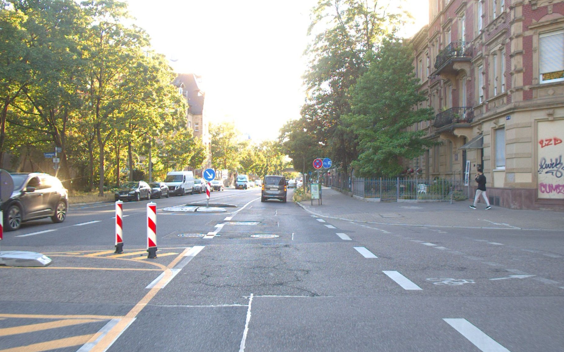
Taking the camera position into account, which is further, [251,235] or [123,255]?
[251,235]

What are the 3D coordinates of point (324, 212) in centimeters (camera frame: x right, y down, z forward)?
(212, 172, 2474)

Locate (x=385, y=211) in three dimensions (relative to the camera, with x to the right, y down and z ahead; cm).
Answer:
(468, 153, 2253)

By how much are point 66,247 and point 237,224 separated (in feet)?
23.5

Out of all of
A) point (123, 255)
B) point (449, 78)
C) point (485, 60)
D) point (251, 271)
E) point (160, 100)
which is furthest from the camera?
point (160, 100)

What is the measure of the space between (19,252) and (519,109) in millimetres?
20125

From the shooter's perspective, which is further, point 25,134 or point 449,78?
point 25,134

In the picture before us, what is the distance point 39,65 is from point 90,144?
20.4 m

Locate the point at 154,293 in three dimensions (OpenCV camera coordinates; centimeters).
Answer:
(-170, 150, 667)

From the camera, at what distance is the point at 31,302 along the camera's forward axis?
246 inches

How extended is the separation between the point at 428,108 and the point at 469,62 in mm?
4883

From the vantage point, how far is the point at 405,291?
6.84 metres

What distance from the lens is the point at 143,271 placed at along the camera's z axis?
8311mm

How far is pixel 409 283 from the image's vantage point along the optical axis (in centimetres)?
737

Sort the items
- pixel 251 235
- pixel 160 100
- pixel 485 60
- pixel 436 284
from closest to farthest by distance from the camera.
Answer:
pixel 436 284 → pixel 251 235 → pixel 485 60 → pixel 160 100

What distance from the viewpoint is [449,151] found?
33.4 meters

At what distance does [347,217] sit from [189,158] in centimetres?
4325

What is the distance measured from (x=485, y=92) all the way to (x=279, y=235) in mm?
17014

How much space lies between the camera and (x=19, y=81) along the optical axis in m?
26.7

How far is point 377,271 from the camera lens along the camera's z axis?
8.35m

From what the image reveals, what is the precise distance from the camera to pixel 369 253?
1030cm

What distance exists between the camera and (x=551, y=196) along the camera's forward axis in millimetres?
21051
